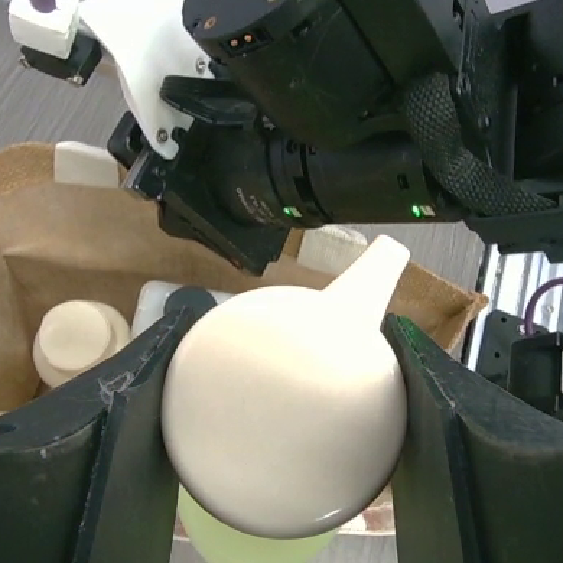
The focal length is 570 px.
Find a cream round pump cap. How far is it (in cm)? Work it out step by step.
Position in the image: (279, 387)
Endpoints: (282, 537), (286, 286)
Size in the image = √((286 − 282)² + (537 − 286)²) = 251 px
Actual size ≈ 4.8 cm
Depth = focal length × actual size / size in the image = 570 × 4.8 / 251 = 10.9 cm
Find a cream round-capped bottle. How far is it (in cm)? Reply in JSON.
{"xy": [80, 341], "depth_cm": 12.0}
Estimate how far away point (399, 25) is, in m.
0.144
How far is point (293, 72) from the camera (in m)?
0.154
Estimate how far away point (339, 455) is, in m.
0.108
